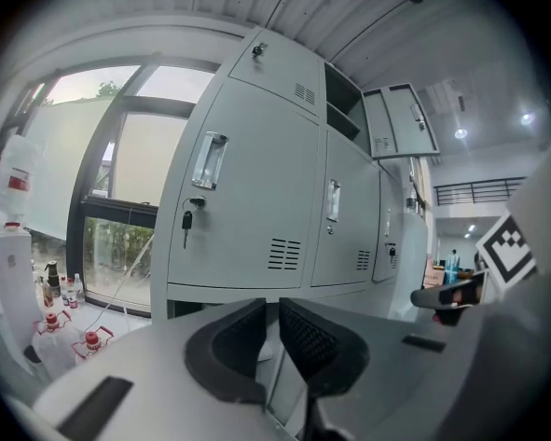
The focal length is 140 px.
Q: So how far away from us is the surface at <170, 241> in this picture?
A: Its depth is about 18.9 centimeters.
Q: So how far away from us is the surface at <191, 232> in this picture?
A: Its depth is about 20.5 centimeters.
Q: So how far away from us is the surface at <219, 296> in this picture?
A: Its depth is about 21.6 centimeters.
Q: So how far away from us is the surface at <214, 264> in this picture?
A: Its depth is about 21.7 centimeters.
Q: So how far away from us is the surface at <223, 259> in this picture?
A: Its depth is about 22.4 centimeters.
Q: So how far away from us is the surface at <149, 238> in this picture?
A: Its depth is about 71.2 centimeters.
